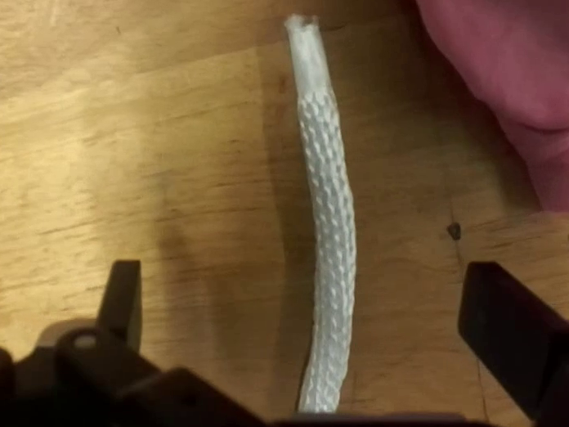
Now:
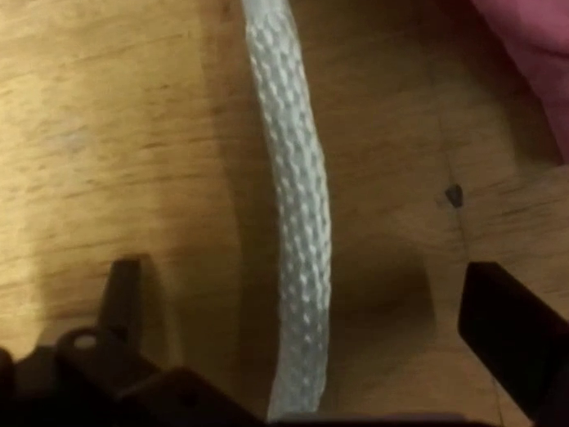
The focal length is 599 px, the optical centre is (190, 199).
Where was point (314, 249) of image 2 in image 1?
[342, 269]
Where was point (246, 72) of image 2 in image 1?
[296, 132]
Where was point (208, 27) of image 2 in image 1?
[268, 97]
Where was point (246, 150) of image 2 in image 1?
[293, 191]
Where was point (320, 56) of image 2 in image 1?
[353, 121]
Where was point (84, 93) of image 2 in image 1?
[172, 144]
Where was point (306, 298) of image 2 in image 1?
[335, 306]
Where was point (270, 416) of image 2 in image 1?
[302, 399]
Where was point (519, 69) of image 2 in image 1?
[508, 137]
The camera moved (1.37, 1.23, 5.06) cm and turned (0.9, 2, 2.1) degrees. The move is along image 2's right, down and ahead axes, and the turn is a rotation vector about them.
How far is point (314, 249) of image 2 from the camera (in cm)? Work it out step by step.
Match in image 1: (342, 269)
Lens distortion: small
Without the rotation = (342, 269) rotated by (-0.9, -2, -2.1) degrees = (323, 273)
Disparity in y = 273 - 249 = 24 px
Pixels from centre = 273 - 199 = 74 px
Depth = (focal length × move down - pixels from centre × move ahead) / disparity = (599 × 1.23 - 74 × 5.06) / 24 = (736.77 - 374.44) / 24 = 362.33 / 24 = 15.1 cm
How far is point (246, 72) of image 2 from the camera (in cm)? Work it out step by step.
Match in image 1: (296, 132)
Lens distortion: small
Without the rotation = (296, 132) rotated by (-0.9, -2, -2.1) degrees = (272, 138)
Disparity in y = 138 - 72 = 66 px
Pixels from centre = 138 - 199 = -61 px
Depth = (focal length × move down - pixels from centre × move ahead) / disparity = (599 × 1.23 - (-61) × 5.06) / 66 = (736.77 - (-308.66)) / 66 = 1045.43 / 66 = 15.8 cm
